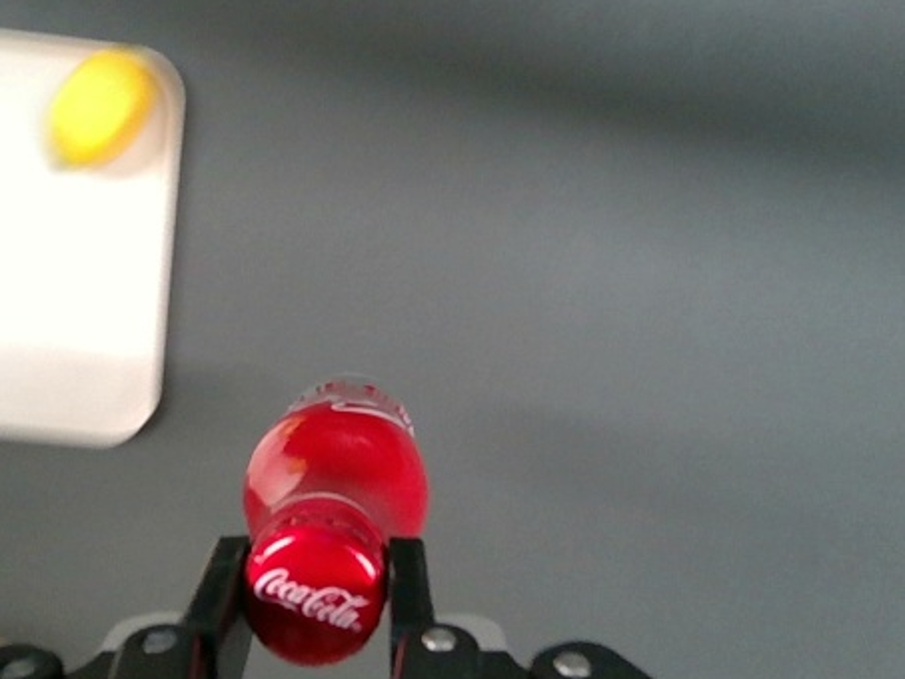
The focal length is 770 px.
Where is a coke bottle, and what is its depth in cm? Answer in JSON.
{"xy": [300, 576], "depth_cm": 13.5}
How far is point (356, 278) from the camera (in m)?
0.547
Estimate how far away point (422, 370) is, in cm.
56.0
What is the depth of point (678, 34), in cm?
54.1
